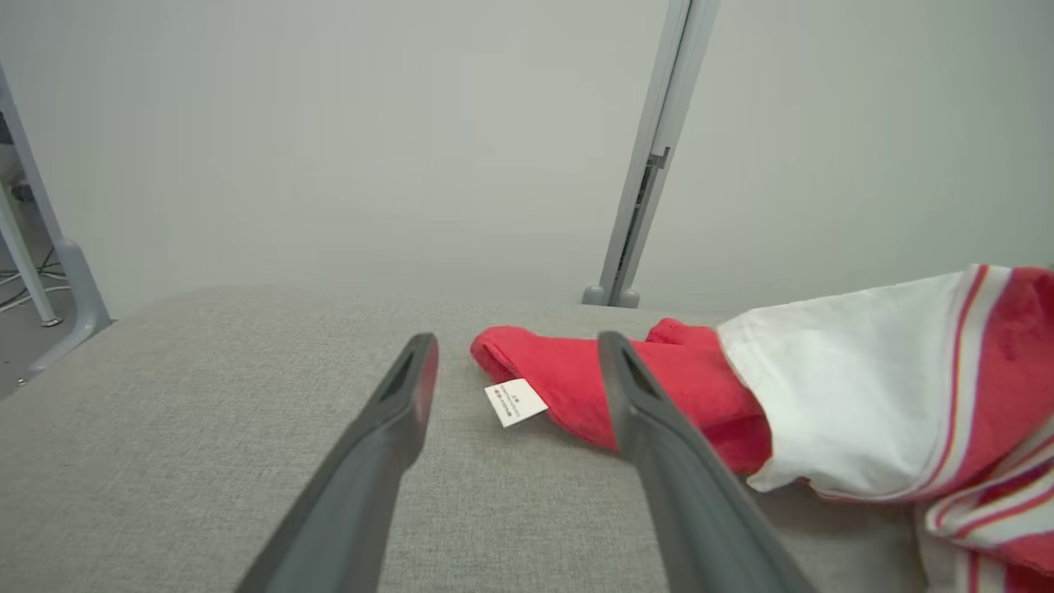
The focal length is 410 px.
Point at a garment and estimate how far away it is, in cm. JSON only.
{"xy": [849, 396], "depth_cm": 19.4}
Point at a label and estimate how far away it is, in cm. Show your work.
Pixel: (515, 402)
Edge pixels: (493, 408), (534, 391)
Size in the image = √((534 − 493)² + (408 − 391)²) = 44 px
True size ≈ 2.8 cm
Depth = focal length × true size ÷ size in the image = 410 × 2.8 ÷ 44 = 26.1 cm
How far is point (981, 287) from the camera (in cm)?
18.4
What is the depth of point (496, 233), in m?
0.718
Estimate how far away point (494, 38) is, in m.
0.576
